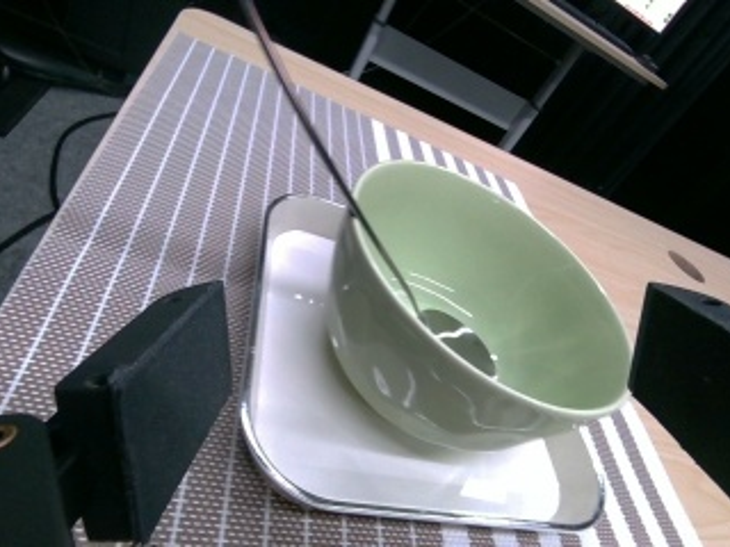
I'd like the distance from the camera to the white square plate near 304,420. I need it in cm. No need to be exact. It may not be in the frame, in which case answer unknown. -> Estimated at 18 cm.
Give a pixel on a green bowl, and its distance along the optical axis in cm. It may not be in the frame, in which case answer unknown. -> 482,313, 24 cm
